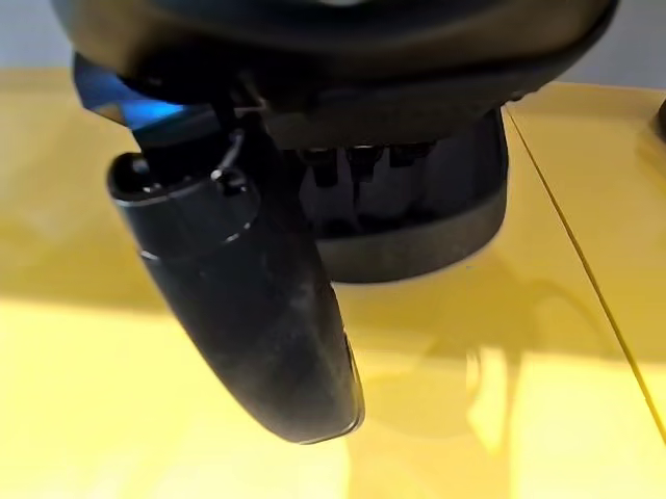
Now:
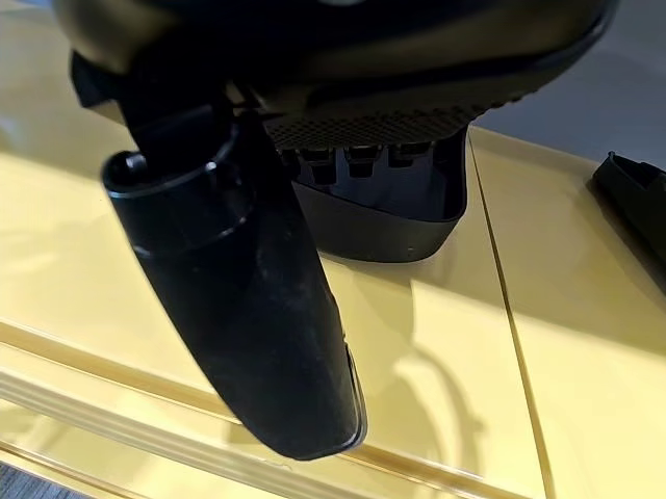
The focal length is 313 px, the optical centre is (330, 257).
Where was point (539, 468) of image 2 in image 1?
out of view
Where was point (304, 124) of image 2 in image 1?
on the gripper
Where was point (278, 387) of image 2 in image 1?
on the gripper
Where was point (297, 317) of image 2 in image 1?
on the gripper
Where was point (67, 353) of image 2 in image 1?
out of view
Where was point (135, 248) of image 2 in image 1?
on the gripper
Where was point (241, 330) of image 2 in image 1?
on the gripper
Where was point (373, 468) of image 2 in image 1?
out of view
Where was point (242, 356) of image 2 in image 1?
on the gripper
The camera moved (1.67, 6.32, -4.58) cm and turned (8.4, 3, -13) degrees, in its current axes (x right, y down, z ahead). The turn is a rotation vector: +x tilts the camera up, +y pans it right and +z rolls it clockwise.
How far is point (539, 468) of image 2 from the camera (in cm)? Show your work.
In image 1: out of view, so can't triangulate
Depth by eye ~ 14.9 cm
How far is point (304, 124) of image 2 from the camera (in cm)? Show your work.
In image 1: it moves with the camera, so can't triangulate
Depth by eye ~ 6.3 cm
